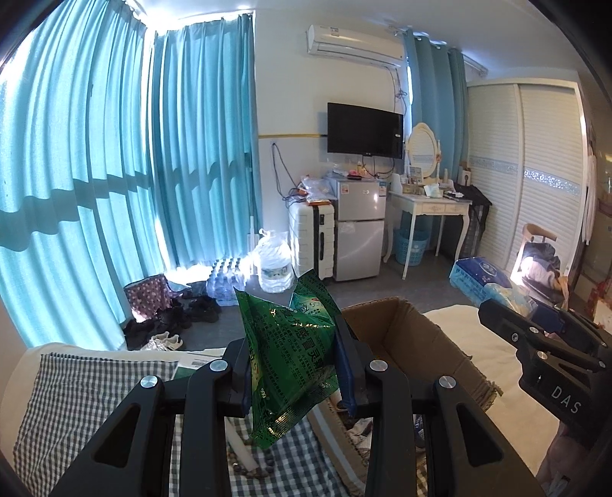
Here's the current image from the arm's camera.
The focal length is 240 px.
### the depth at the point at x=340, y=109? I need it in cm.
159 centimeters

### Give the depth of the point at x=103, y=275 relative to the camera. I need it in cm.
101 centimeters

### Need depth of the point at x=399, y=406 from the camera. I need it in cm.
6 centimeters

